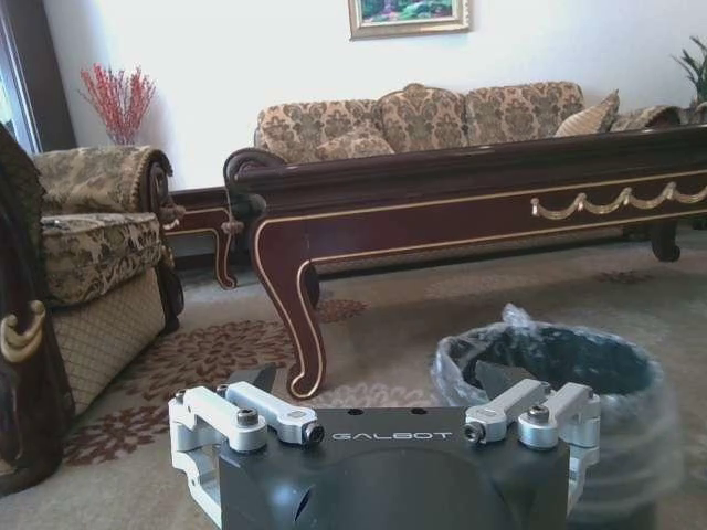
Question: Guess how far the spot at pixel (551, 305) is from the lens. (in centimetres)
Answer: 142.7 centimetres.

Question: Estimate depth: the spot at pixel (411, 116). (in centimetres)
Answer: 263.4 centimetres.

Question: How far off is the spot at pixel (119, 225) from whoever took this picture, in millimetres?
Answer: 1068 millimetres.

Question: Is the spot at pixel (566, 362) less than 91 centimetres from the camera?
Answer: Yes.

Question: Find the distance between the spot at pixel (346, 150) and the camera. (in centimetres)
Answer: 237.0 centimetres.

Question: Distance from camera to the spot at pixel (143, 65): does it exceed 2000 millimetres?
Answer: Yes.

